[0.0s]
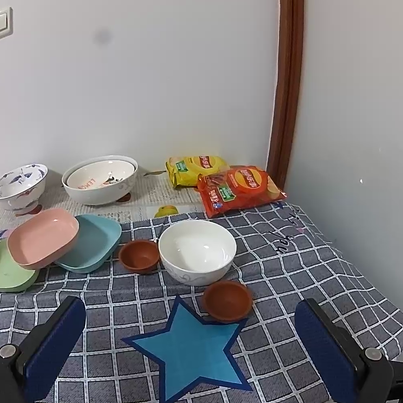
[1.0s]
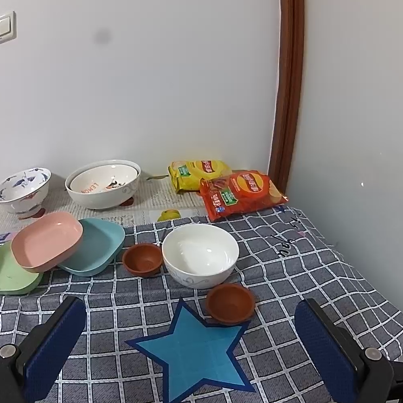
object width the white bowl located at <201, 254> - 0.119 meters.
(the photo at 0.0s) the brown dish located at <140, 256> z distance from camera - 0.428 meters.
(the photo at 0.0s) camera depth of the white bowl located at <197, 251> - 0.428 meters.
